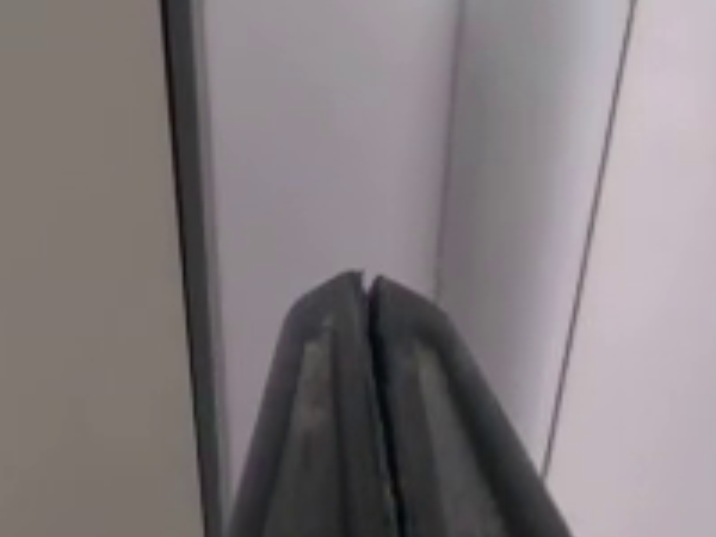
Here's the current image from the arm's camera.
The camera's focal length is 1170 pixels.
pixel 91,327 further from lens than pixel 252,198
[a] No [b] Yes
a
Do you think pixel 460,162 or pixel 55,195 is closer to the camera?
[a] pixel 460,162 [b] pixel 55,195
b
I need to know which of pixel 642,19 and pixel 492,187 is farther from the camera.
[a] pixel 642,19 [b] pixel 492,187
b
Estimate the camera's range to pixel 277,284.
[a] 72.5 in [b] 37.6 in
b
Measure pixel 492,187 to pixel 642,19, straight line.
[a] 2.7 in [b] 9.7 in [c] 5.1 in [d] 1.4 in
b
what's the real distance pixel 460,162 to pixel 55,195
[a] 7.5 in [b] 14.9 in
b
